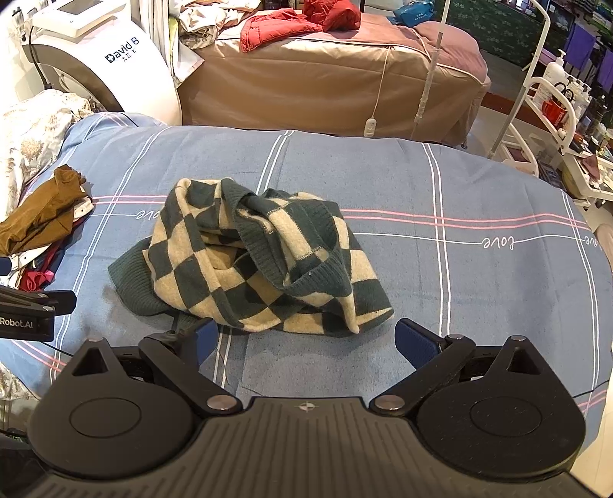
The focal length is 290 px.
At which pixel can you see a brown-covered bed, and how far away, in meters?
[326, 77], 0.922 meters

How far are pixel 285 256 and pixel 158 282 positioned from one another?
16.3cm

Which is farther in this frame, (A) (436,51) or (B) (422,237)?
(A) (436,51)

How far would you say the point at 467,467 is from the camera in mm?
35

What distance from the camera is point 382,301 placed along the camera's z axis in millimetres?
313

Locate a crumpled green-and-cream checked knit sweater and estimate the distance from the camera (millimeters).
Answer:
(261, 261), 277 millimeters

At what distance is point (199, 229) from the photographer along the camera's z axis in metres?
0.310

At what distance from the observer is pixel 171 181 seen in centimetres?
44.3

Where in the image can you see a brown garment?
(38, 215)

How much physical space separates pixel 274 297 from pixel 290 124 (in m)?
1.041

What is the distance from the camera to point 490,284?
349 mm

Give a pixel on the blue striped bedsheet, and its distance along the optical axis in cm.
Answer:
(460, 184), 43.6 cm

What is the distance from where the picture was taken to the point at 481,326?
0.325 meters

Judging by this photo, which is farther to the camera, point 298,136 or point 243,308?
point 298,136

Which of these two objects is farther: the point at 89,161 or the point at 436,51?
the point at 436,51

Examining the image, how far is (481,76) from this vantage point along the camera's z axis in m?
0.813

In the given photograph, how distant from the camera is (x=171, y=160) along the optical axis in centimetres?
46.9

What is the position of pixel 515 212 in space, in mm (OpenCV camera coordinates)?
(347, -76, 391)

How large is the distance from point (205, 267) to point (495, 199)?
18.06 inches

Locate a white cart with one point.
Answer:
(556, 115)

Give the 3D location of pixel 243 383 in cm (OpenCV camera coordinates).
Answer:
(-7.7, 14.5, 29.8)

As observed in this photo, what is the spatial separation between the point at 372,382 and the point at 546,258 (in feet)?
1.103
